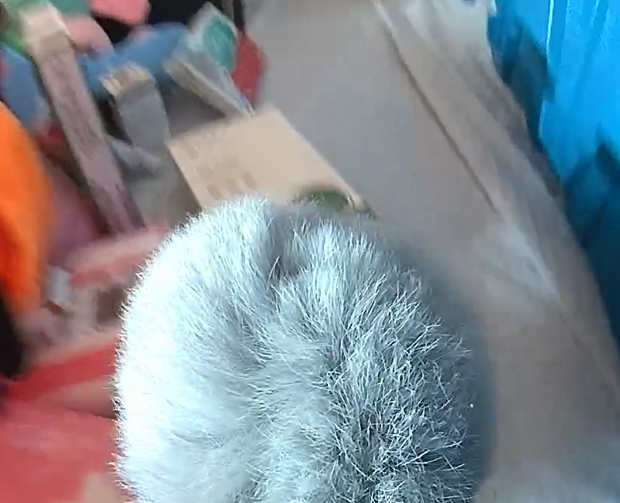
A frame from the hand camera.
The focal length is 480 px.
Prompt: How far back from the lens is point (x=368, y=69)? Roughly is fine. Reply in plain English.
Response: Depth: 398mm.

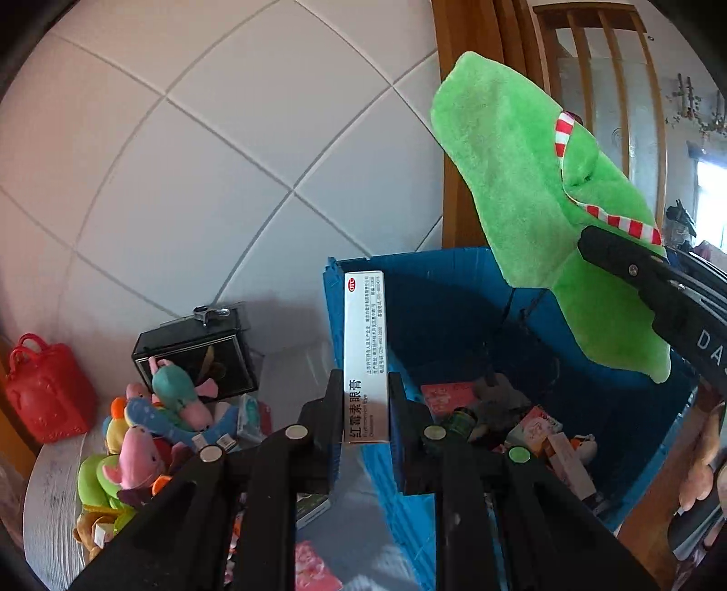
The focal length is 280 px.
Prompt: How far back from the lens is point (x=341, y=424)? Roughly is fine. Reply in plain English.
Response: Depth: 88mm.

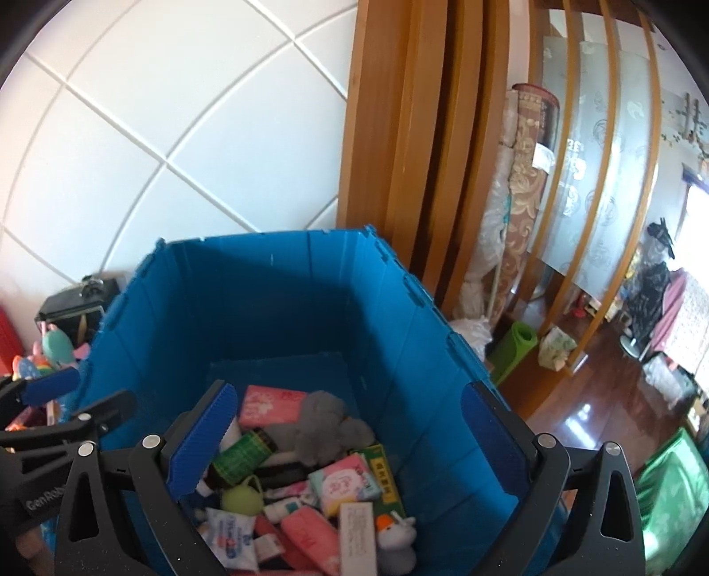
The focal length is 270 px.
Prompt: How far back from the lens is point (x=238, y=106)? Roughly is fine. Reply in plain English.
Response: Depth: 468mm.

